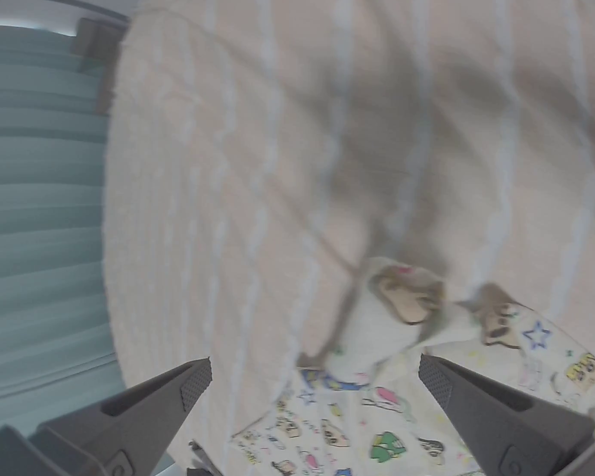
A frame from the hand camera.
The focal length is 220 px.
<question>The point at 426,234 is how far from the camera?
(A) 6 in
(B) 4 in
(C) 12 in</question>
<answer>A</answer>
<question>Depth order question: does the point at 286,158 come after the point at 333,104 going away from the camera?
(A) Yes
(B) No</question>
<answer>A</answer>
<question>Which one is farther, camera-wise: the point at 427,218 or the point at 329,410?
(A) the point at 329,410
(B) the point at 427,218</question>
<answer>A</answer>
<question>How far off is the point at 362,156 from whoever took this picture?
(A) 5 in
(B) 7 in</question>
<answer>B</answer>
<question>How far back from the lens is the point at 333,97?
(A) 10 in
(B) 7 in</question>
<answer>B</answer>
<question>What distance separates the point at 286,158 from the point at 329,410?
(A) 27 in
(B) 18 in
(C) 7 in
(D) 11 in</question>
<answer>D</answer>
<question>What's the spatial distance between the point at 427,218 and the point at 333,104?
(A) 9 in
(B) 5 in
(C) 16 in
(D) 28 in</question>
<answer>B</answer>
